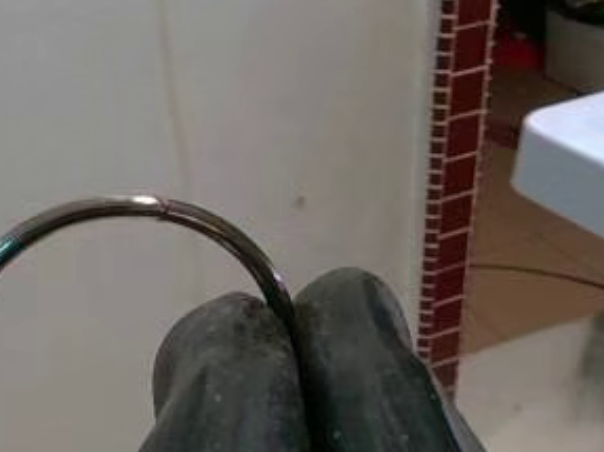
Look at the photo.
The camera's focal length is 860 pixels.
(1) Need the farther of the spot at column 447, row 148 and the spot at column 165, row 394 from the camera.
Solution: Looks like the spot at column 447, row 148.
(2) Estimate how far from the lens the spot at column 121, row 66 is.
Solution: Close to 798 mm.
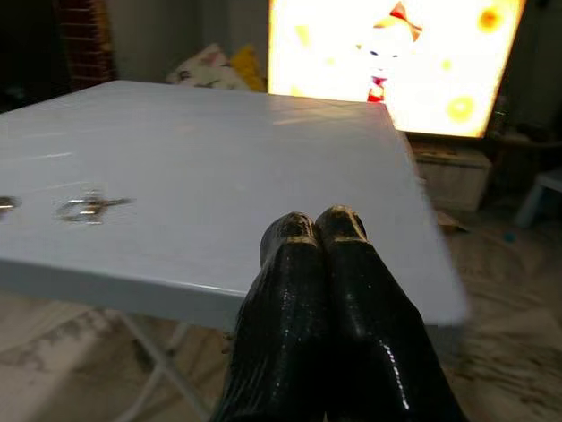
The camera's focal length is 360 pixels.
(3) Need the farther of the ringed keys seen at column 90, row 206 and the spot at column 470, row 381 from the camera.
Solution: Looks like the spot at column 470, row 381.
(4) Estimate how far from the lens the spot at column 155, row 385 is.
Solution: Close to 704 mm.
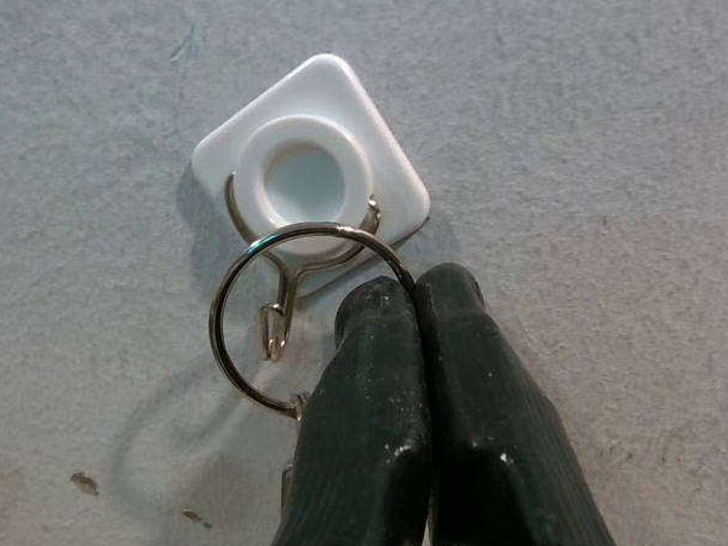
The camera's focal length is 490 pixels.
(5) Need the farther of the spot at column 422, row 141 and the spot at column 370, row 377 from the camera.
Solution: Looks like the spot at column 422, row 141.
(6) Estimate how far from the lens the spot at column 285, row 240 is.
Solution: Close to 105 mm.
